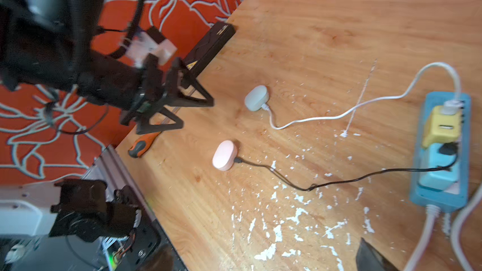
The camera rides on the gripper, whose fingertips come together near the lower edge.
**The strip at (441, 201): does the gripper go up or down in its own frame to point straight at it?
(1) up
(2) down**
(2)

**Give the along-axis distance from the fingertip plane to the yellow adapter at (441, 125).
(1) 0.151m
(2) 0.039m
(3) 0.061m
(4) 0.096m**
(1)

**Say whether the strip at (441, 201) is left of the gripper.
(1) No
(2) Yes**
(1)

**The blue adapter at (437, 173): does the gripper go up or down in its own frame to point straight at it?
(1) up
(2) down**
(2)

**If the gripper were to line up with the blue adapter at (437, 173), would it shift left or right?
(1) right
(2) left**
(1)

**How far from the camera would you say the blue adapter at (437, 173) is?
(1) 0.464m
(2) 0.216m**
(2)

